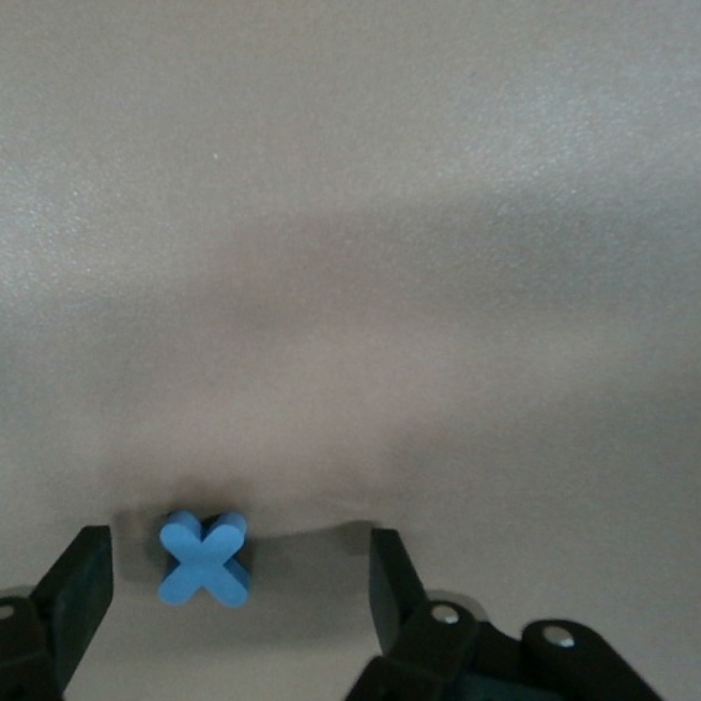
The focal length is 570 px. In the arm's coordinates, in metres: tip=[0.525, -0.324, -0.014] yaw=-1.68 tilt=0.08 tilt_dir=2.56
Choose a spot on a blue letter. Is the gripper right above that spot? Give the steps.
Blue letter: pixel (202, 557)
Where the gripper would land: (239, 570)
Gap right in the picture ≈ -0.008 m
Gap up in the picture ≈ 0.011 m
Picture right, in the arm's axes = (cos(yaw), sin(yaw)) = (cos(-1.68), sin(-1.68)) = (-0.109, -0.994)
Picture up, in the arm's axes = (-sin(yaw), cos(yaw)) = (0.994, -0.109)
Move = gap right × picture right + gap up × picture up = -0.008 × (-0.109, -0.994) + 0.011 × (0.994, -0.109) = (0.012, 0.007) m
Goal = tip + move = (0.525, -0.324) + (0.012, 0.007) = (0.537, -0.317) m
Length of the move = √(0.012² + 0.007²) = 0.014 m
Lined up (within 0.02 m)? 0.014 < 0.02, so yes
